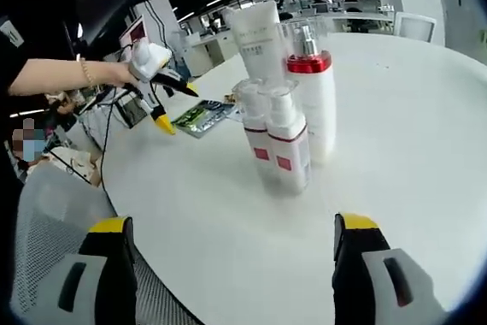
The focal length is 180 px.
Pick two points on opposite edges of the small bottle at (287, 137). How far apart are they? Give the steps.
Actual size ≈ 3.2 cm
Opposite edges: (270, 141), (306, 133)
Size in pixels = √((306 - 270)² + (141 - 133)²) = 37 px
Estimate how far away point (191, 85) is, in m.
0.445
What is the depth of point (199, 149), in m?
0.324
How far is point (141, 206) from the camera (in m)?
0.252
